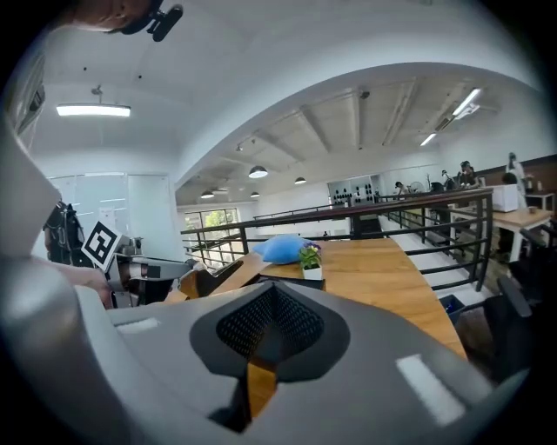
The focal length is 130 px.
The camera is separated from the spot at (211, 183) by 5.67 m.
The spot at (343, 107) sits 2.77 m from the camera.
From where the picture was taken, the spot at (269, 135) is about 3.92 m away.
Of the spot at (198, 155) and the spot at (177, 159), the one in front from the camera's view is the spot at (198, 155).
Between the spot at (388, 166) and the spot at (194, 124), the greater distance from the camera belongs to the spot at (388, 166).
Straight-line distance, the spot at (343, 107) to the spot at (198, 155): 3.86 m.
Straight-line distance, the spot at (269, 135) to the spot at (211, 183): 3.52 m.
